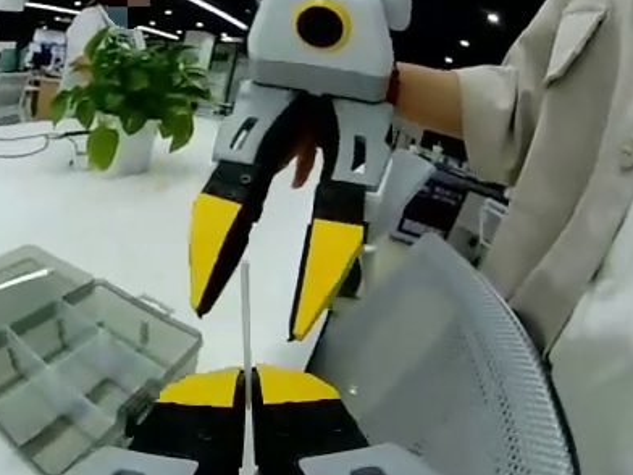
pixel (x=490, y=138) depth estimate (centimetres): 28
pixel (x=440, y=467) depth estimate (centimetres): 15
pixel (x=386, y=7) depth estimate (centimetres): 15
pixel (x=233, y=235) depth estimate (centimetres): 14
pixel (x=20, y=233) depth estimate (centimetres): 33
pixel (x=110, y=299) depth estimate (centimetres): 25
